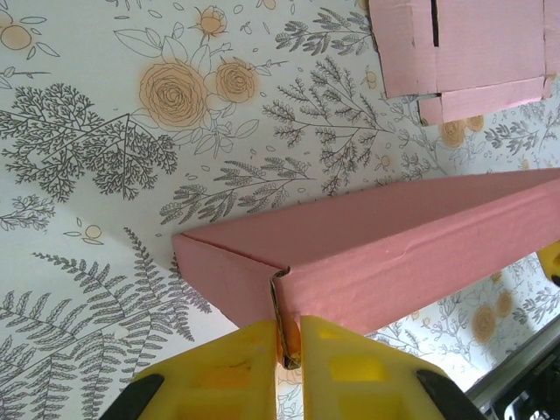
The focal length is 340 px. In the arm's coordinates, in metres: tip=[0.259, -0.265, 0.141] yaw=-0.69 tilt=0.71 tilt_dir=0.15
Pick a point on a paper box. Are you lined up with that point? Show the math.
Paper box: pixel (370, 255)
Spot straight below the gripper: (237, 308)
Offset right in the picture: about 0.029 m
Offset up in the picture: about 0.020 m
Picture right, in the arm's axes = (cos(yaw), sin(yaw)) = (cos(-0.69), sin(-0.69)) = (0.771, -0.637)
Picture up, in the arm's axes = (-sin(yaw), cos(yaw)) = (0.637, 0.771)
Move = offset right * picture right + offset up * picture up = 0.029 * (0.771, -0.637) + 0.020 * (0.637, 0.771) = (0.035, -0.003) m
Target = tip + move = (0.259, -0.265) + (0.035, -0.003) = (0.294, -0.268) m
Distance to move = sqrt(0.035^2 + (-0.003)^2) = 0.035 m
Lined up (within 0.02 m)? 0.035 >= 0.02, so no
